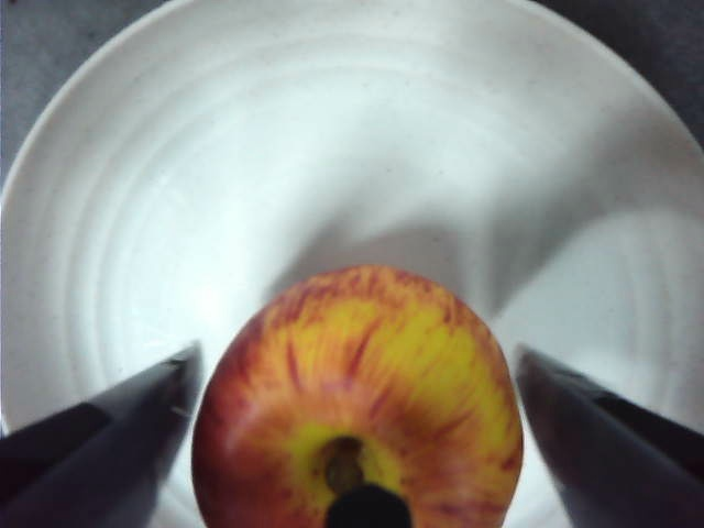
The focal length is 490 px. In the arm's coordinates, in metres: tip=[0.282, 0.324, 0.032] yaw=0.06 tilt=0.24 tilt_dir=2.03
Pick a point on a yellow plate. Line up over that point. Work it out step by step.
Yellow plate: pixel (330, 144)
Spot straight below the gripper: (360, 358)
Gap right in the image ≈ -0.010 m
Gap up in the image ≈ 0.057 m
Image right, in the arm's axes = (cos(yaw), sin(yaw)) = (cos(0.06), sin(0.06)) = (0.998, 0.060)
Image up, in the arm's axes = (-sin(yaw), cos(yaw)) = (-0.060, 0.998)
Move = gap right × image right + gap up × image up = -0.010 × (0.998, 0.060) + 0.057 × (-0.060, 0.998) = (-0.013, 0.056) m
Goal = tip + move = (0.282, 0.324) + (-0.013, 0.056) = (0.269, 0.380) m
Length of the move = √((-0.013)² + 0.056²) = 0.057 m
Lined up before moving (within 0.02 m)? 0.057 ≥ 0.02, so no
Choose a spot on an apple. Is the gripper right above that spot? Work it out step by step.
Apple: pixel (359, 402)
Spot straight below the gripper: (360, 358)
Gap right in the image ≈ 0.004 m
Gap up in the image ≈ 0.010 m (as if seen from straight overhead; perspective puts the point's pixel below the landing spot)
Image right, in the arm's axes = (cos(yaw), sin(yaw)) = (cos(0.06), sin(0.06)) = (0.998, 0.060)
Image up, in the arm's axes = (-sin(yaw), cos(yaw)) = (-0.060, 0.998)
Move = gap right × image right + gap up × image up = 0.004 × (0.998, 0.060) + 0.010 × (-0.060, 0.998) = (0.003, 0.010) m
Goal = tip + move = (0.282, 0.324) + (0.003, 0.010) = (0.285, 0.334) m
Length of the move = √(0.003² + 0.010²) = 0.010 m
Lined up (within 0.02 m)? 0.010 < 0.02, so yes
